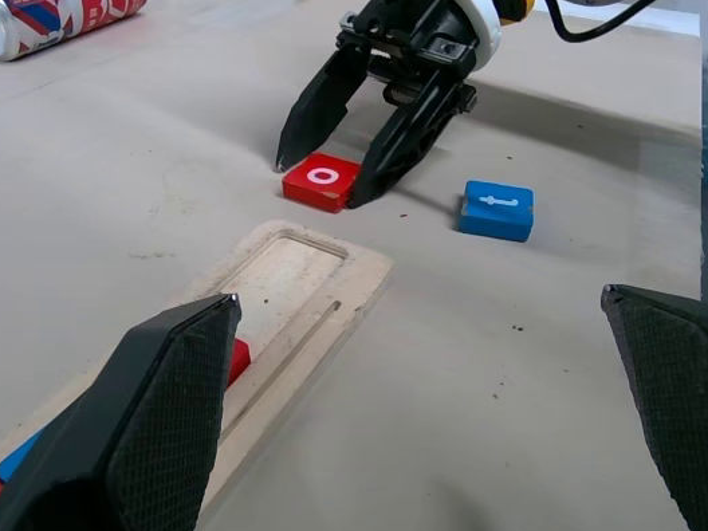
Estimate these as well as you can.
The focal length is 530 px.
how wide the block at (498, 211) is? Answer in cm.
3.1 centimeters
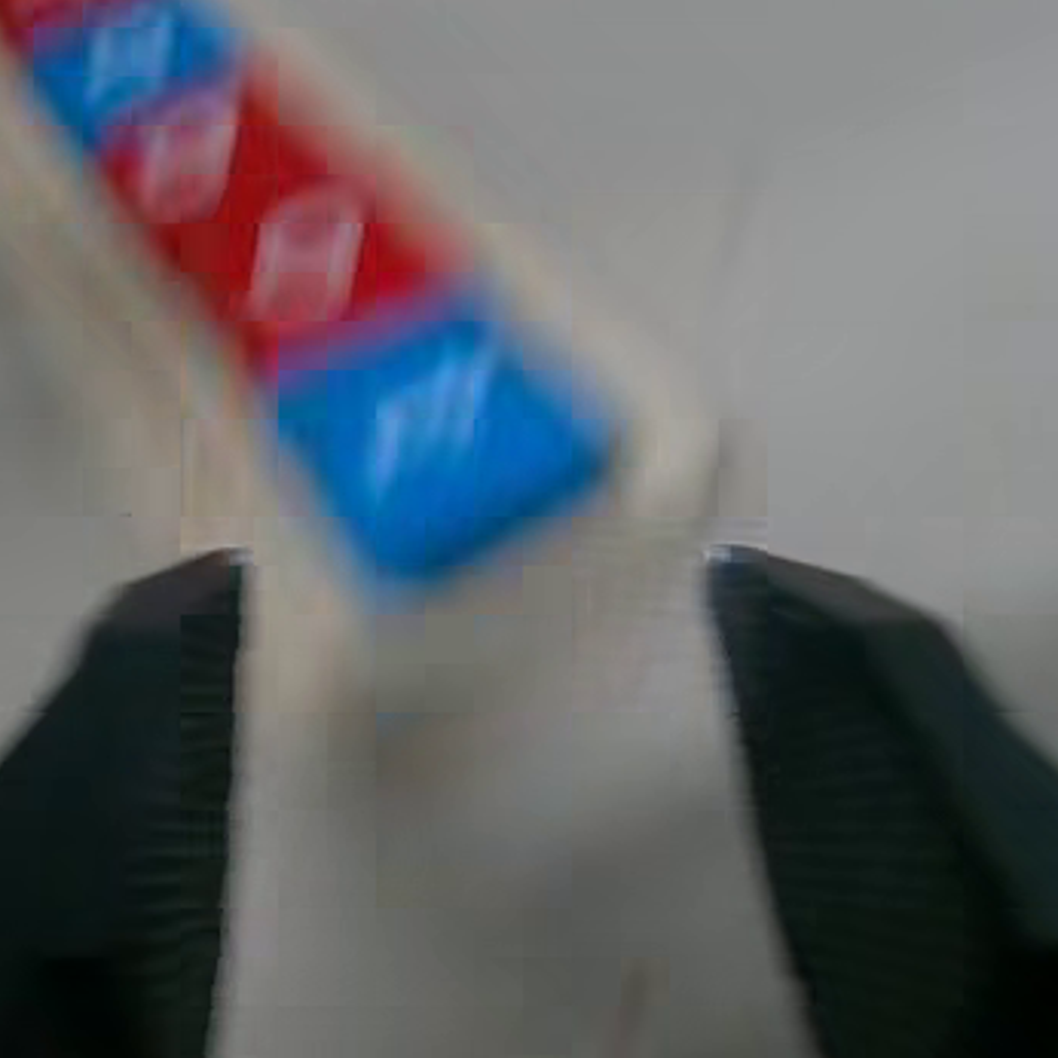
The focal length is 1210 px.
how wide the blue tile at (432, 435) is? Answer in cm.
3.1 centimeters
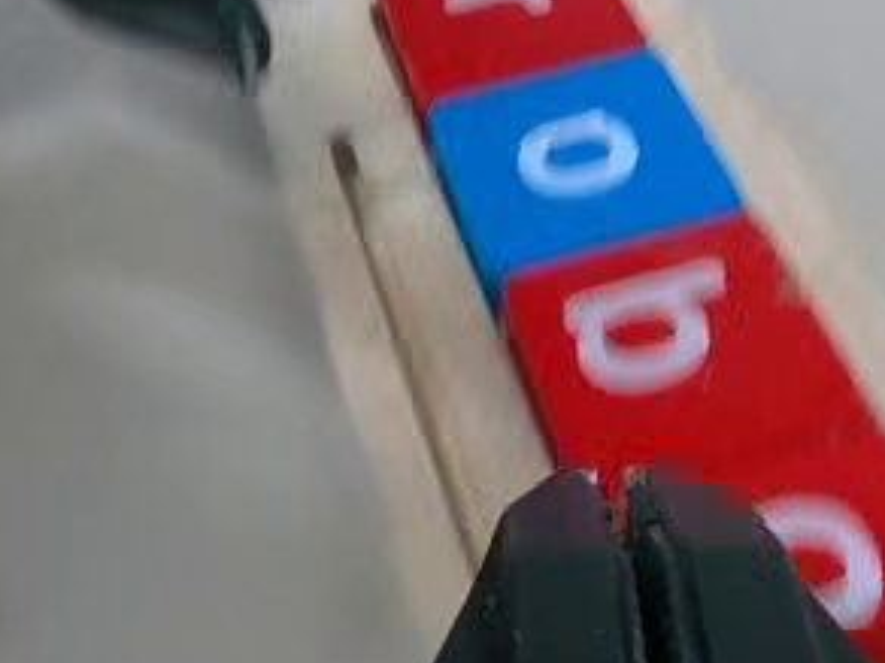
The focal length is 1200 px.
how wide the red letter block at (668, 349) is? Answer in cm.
3.1 centimeters
